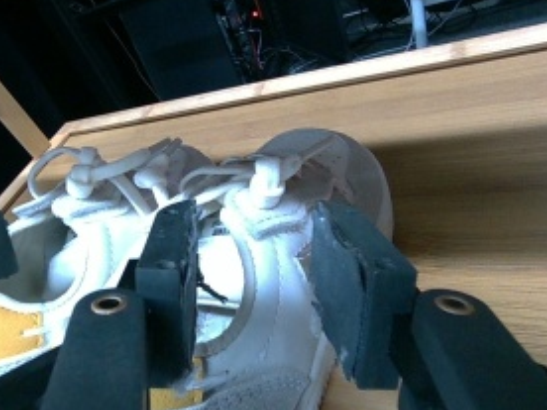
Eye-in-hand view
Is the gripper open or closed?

It is open.

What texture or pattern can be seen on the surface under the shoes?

It has a wood grain pattern.

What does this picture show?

A dark gripper is positioned over a pair of white lace-up shoes on a wooden surface, with dark equipment and cables in the background.

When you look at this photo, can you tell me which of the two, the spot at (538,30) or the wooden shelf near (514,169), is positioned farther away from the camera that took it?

the spot at (538,30)

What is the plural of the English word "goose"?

Geese

